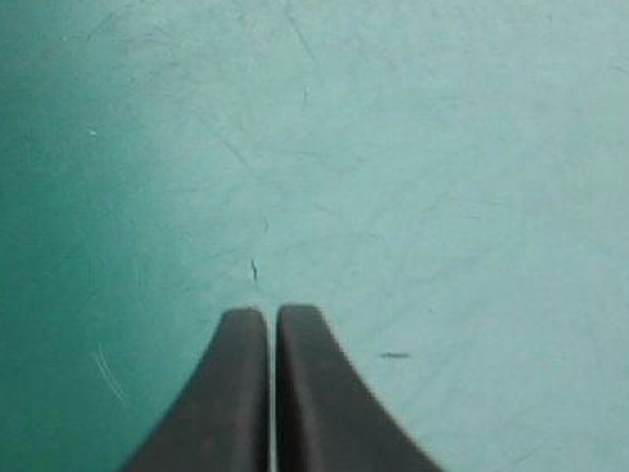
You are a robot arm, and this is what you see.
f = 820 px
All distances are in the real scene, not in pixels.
how far between the spot at (232, 397) and the spot at (82, 444)
Reply in plain English. Straight line: 17 cm.
Tell me how far into the scene the spot at (232, 397) sits, measured from the camera. Reply in plain English. About 9 cm.
Quick one: depth of the spot at (147, 130)? Reply in plain English. Close to 29 cm.
